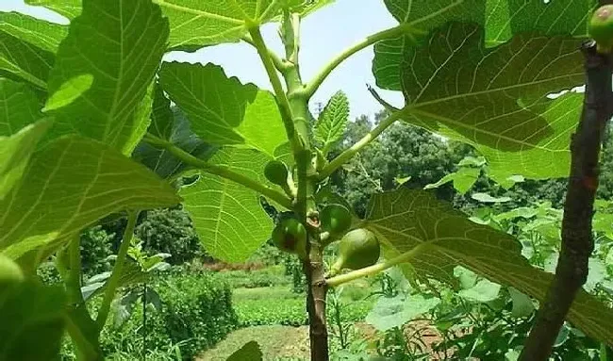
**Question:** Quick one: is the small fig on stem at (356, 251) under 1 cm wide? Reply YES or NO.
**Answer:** NO.

